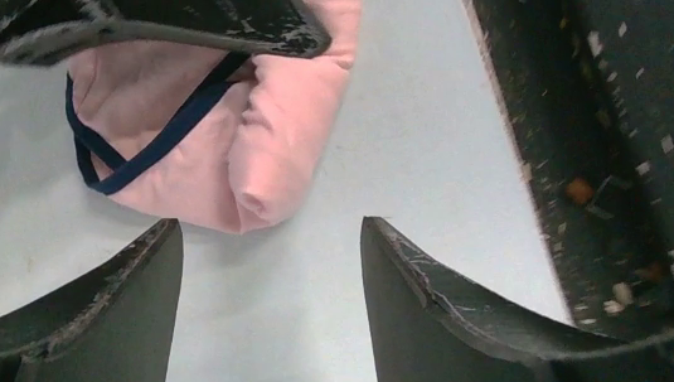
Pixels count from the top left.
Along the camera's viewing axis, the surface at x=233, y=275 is 231 mm out.
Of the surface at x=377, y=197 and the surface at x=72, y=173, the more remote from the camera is the surface at x=72, y=173.
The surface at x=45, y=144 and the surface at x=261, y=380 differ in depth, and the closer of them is the surface at x=261, y=380.
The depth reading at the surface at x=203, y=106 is 225 mm.
